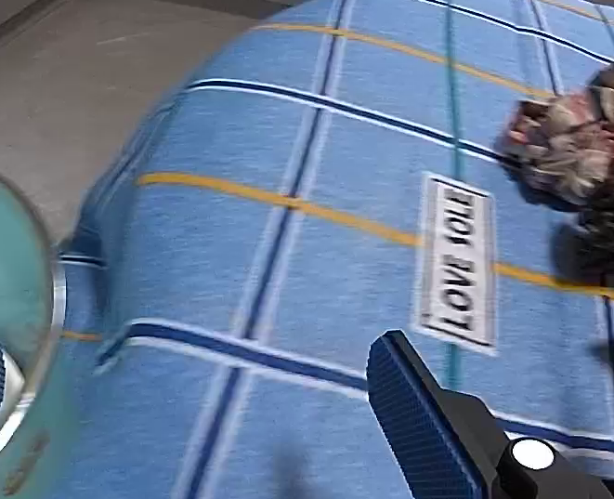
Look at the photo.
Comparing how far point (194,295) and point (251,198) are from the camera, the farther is point (251,198).
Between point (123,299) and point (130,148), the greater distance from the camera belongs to point (130,148).
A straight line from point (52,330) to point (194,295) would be 6 cm long.
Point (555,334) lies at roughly 23 cm from the camera.
